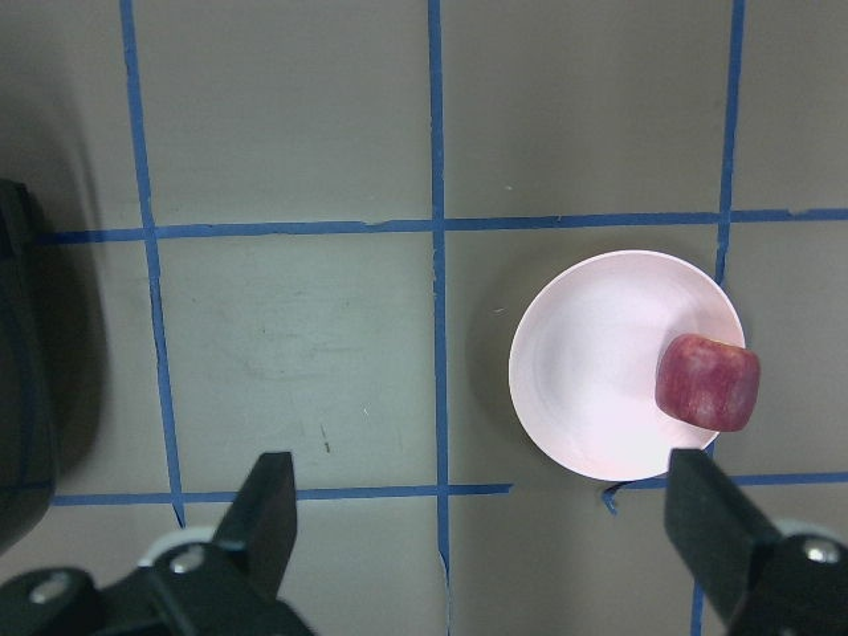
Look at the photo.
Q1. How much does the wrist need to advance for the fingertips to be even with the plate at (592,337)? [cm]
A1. 37.2 cm more.

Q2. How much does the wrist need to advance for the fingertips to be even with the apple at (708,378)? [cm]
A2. 30.7 cm more.

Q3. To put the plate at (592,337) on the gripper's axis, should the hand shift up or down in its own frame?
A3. In the end effector's frame, pointing straight at the plate at (592,337) requires the gripper to move down.

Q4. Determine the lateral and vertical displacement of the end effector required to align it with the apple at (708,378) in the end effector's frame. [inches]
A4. Go 7.4 in to the right and 2.8 in down.

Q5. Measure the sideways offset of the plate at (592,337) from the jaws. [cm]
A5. About 11.6 cm to the right, I think.

